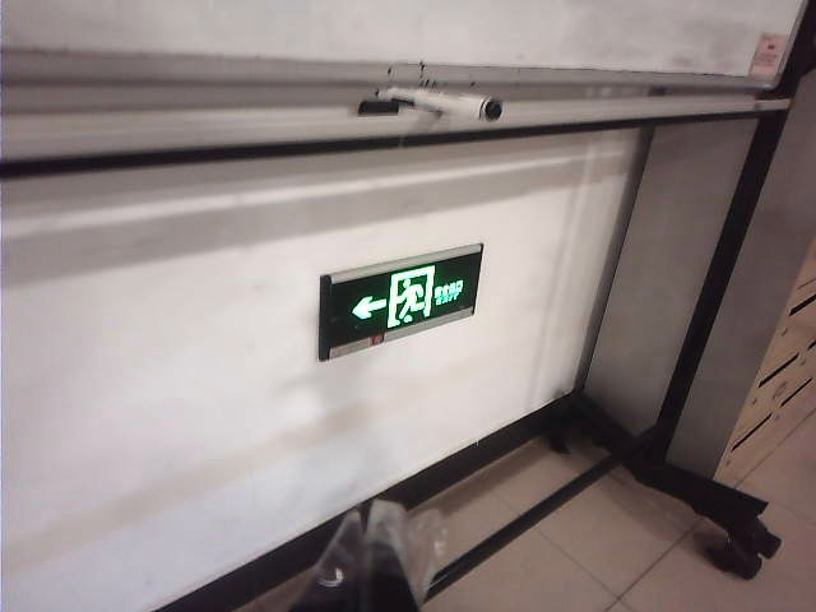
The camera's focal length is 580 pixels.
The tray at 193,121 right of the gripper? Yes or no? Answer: No.
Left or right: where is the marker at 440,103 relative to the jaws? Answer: Confirmed: right.
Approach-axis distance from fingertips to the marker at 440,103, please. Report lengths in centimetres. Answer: Approx. 40.7 cm.
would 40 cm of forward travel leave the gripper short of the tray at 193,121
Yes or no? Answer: No.
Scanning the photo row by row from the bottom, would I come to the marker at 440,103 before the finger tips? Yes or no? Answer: No.
